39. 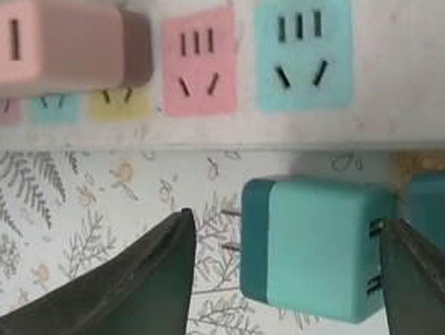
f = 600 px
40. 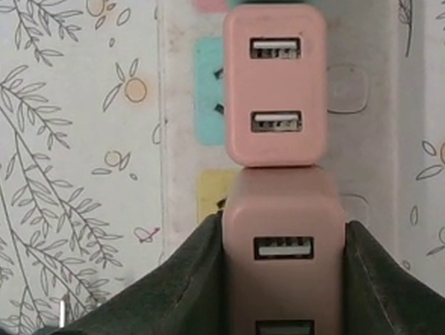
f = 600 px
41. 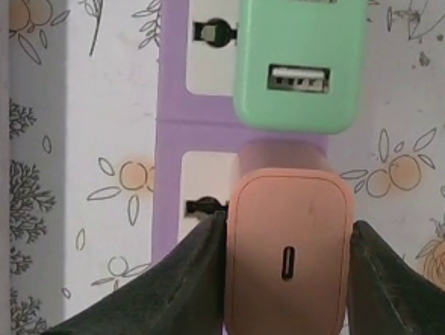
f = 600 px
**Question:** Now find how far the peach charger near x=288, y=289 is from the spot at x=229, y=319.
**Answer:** The distance is about 0.015 m.

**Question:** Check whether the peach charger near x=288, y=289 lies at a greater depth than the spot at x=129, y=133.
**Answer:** no

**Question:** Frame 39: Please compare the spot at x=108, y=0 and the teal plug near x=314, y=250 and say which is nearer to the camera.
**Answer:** Should be the teal plug near x=314, y=250.

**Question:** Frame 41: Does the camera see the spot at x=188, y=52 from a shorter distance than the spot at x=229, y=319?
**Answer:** no

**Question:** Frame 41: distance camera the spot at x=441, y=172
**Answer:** That's 0.202 m.

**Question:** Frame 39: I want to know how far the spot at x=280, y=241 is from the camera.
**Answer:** It's roughly 0.187 m from the lens.

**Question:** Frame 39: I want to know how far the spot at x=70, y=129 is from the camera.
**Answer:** It's about 0.250 m away.

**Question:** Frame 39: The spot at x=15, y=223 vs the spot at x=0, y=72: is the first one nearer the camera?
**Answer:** no

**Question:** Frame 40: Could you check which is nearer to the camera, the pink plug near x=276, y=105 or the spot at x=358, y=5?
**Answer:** The pink plug near x=276, y=105, it seems.

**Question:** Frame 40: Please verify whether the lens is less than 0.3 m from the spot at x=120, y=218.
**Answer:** yes

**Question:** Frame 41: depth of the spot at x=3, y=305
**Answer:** I'd say 0.196 m.

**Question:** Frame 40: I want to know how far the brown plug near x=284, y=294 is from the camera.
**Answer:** Around 0.129 m.

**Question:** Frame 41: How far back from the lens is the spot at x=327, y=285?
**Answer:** It's 0.130 m away.

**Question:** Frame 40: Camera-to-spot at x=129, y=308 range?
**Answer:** That's 0.090 m.

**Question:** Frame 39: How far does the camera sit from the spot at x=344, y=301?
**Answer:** Depth: 0.174 m.

